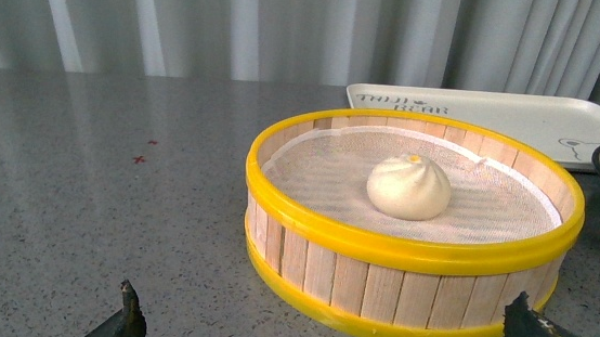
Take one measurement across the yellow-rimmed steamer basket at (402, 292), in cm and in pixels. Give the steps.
Physical span ≈ 18.0 cm
Edge pixels: (248, 210), (568, 250)
Span in pixels = √((568 − 248)² + (250 − 210)²) = 322 px
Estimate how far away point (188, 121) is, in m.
0.540
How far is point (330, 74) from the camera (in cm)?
71.8
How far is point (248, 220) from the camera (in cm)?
29.2
